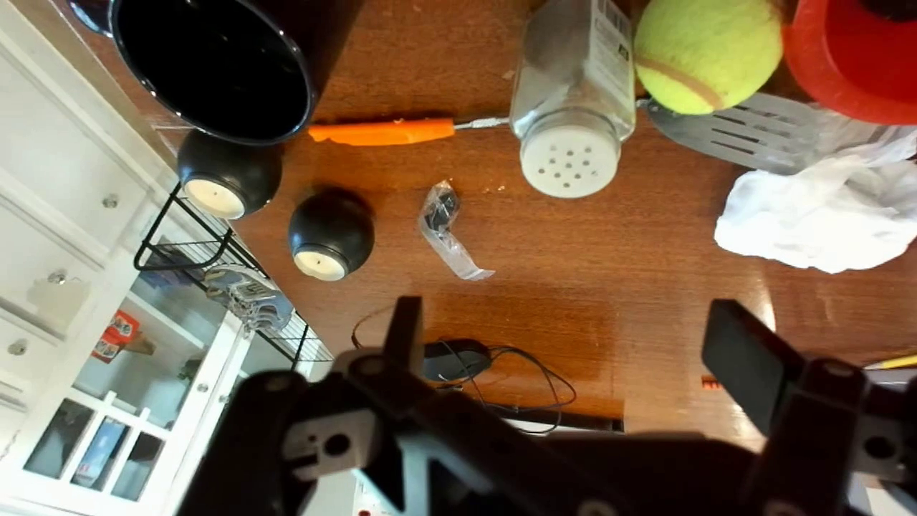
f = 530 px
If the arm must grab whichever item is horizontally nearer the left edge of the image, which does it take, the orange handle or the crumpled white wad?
the orange handle
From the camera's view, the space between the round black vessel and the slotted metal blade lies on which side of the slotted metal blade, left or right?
left
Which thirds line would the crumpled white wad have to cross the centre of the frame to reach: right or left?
left
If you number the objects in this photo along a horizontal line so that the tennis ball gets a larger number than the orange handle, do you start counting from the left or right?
left
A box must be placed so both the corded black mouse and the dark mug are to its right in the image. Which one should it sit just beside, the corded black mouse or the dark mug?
the dark mug
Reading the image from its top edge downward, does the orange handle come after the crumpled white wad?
no
